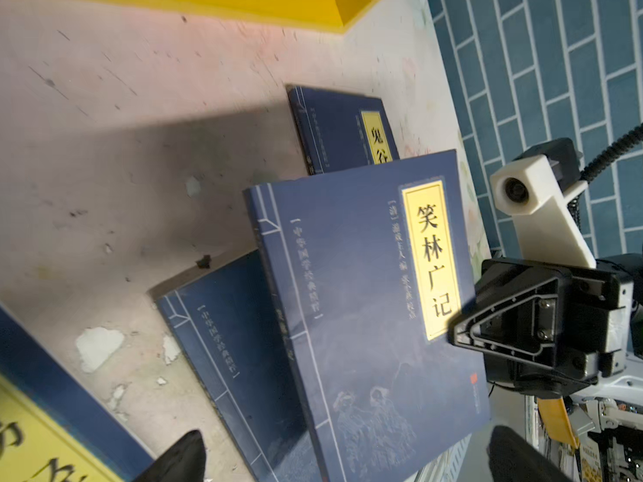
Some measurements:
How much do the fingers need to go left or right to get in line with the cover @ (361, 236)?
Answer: Right by 8 mm
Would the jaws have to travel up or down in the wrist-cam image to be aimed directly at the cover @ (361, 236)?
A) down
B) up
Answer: B
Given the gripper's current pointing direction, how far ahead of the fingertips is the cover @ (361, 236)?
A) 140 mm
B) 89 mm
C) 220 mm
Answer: B
